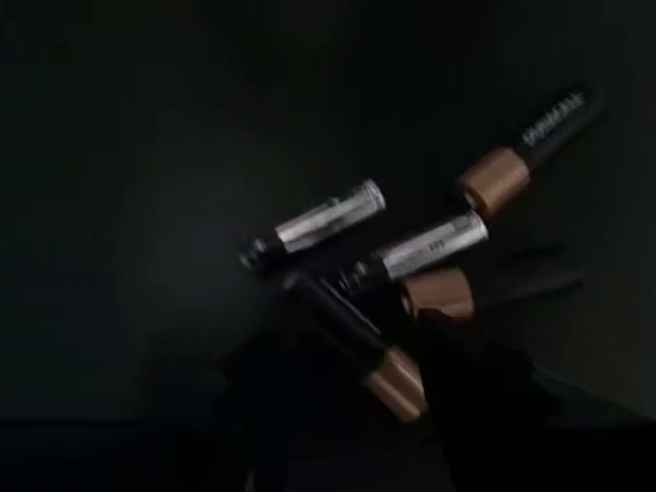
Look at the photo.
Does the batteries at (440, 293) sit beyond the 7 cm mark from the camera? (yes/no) Yes
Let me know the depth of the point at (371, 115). 14.1 cm
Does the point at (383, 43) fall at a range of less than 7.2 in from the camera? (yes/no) Yes
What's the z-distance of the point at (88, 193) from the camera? 13.7 cm
